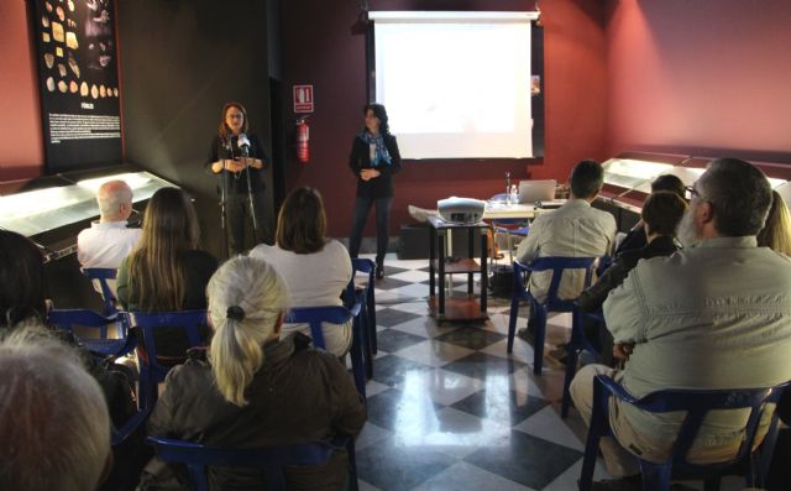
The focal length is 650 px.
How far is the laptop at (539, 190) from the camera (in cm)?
551.6
